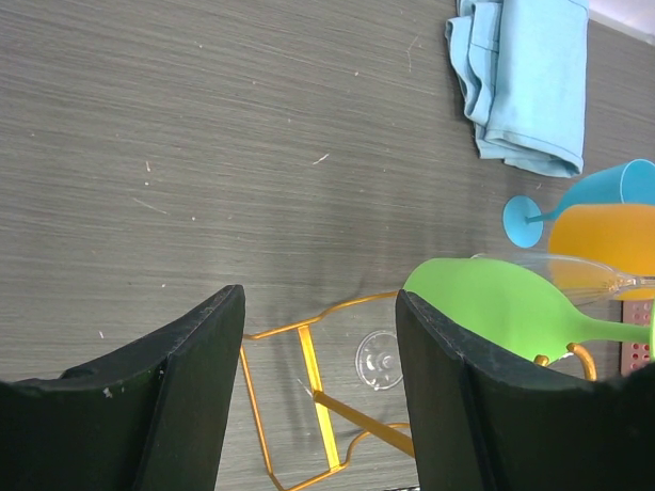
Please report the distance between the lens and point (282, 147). 47.0 centimeters
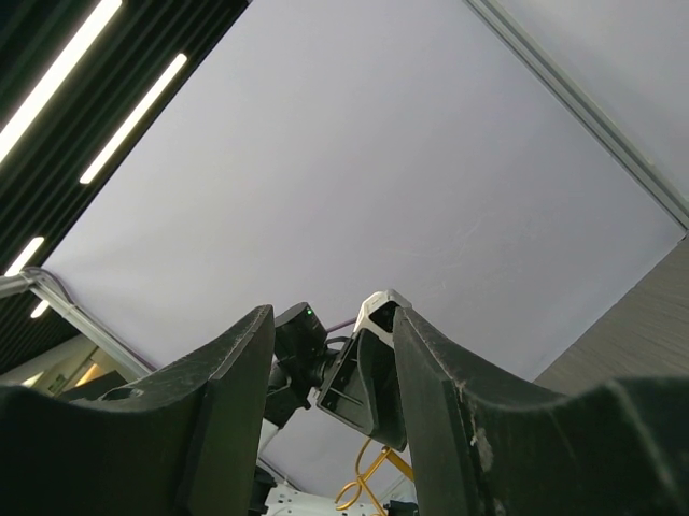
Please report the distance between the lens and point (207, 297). 91.3 centimeters
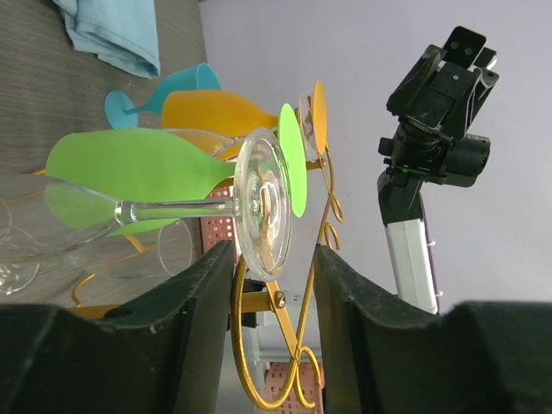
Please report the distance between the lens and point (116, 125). 55.1 centimeters
